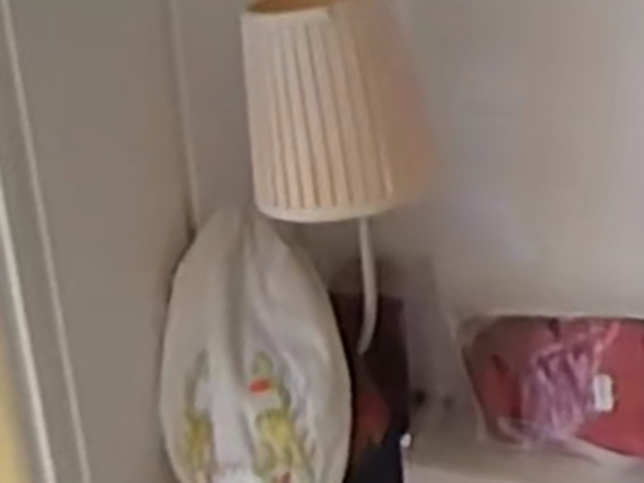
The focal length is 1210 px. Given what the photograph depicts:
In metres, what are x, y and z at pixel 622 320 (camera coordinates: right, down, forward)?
(0.267, 0.070, 1.086)

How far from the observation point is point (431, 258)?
1186 mm

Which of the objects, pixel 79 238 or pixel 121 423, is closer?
pixel 79 238

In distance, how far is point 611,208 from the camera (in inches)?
44.03

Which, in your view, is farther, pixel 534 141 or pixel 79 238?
pixel 534 141

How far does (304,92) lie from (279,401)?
0.814 feet

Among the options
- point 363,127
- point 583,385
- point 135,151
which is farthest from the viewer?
point 583,385

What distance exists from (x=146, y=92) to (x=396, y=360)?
345 millimetres

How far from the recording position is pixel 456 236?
1.168m

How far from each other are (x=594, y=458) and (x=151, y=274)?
44.6 cm

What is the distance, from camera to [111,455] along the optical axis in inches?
40.86

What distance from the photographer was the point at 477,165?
1133mm

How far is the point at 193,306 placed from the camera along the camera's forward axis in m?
1.000

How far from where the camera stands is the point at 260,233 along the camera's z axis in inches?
38.93

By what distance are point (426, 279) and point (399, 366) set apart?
0.350 ft

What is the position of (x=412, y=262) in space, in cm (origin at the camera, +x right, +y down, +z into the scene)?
(8.8, 2.0, 118.8)

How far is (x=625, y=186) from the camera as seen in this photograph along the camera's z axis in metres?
1.111

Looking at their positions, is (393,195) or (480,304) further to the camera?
(480,304)

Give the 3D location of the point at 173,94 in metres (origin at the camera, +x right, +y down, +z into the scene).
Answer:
(-0.125, -0.123, 1.013)

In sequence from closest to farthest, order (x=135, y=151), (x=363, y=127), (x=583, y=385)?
1. (x=363, y=127)
2. (x=135, y=151)
3. (x=583, y=385)

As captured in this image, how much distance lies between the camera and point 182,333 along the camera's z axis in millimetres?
1010

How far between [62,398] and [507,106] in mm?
474

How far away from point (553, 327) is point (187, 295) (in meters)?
0.340
